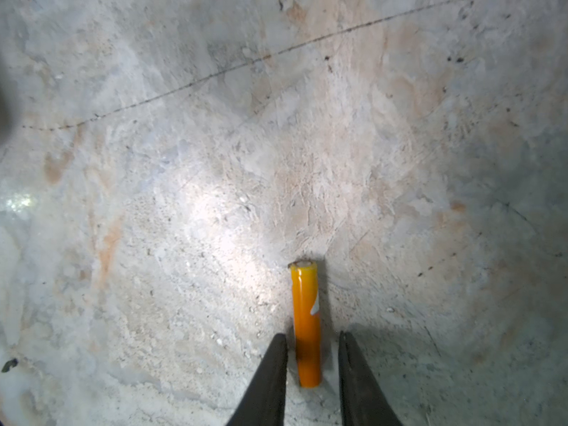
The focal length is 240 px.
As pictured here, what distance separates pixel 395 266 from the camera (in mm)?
89

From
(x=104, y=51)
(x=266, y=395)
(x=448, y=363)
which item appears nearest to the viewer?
(x=266, y=395)

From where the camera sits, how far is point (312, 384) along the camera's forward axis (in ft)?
0.306

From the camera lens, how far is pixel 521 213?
7.8 centimetres

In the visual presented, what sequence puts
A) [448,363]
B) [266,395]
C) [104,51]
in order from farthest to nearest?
1. [104,51]
2. [448,363]
3. [266,395]

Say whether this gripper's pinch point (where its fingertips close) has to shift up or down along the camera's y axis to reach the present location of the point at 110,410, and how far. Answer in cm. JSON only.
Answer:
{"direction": "down", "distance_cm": 3.5}

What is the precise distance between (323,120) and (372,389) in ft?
0.278

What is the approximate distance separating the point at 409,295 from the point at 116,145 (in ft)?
0.442

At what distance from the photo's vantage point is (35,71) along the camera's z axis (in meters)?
0.118

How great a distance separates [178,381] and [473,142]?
151mm

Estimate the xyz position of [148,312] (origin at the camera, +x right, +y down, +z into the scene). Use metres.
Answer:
(-0.058, 0.041, 0.113)

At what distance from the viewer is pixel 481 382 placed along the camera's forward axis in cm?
8.4

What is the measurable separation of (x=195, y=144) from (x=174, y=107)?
17 millimetres

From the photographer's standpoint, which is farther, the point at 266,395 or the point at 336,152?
the point at 336,152

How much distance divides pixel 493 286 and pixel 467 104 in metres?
0.064

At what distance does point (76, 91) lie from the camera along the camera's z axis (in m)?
0.114

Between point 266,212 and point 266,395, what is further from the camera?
point 266,212

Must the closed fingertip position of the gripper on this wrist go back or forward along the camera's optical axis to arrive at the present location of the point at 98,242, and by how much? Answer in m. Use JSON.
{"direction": "forward", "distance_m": 0.022}

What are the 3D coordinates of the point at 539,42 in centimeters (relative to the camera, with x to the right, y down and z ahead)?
(9.0, -5.7, 7.4)

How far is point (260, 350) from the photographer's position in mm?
103

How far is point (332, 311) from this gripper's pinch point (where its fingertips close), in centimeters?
1.6

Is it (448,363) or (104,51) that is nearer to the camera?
(448,363)

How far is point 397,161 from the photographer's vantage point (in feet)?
0.284

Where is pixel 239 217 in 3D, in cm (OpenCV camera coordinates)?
(-1.7, 0.2, 10.1)

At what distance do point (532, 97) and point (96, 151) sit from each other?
0.174m

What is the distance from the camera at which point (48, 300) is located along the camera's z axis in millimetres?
124

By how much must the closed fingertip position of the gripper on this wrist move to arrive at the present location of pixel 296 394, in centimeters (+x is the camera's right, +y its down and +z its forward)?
(-0.4, 2.1, 0.6)
